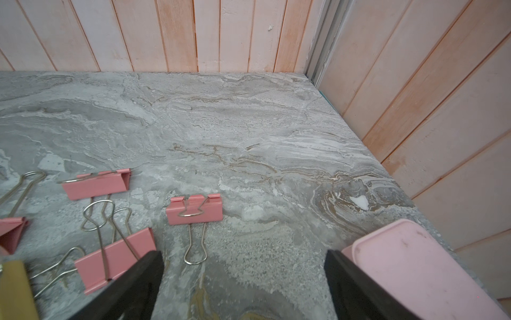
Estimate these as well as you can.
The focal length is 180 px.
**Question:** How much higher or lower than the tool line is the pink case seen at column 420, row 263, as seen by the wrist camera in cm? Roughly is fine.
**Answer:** down by 5

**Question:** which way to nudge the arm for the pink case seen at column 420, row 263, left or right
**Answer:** right

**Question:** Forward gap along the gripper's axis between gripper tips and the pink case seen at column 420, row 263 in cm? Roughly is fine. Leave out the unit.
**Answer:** 3

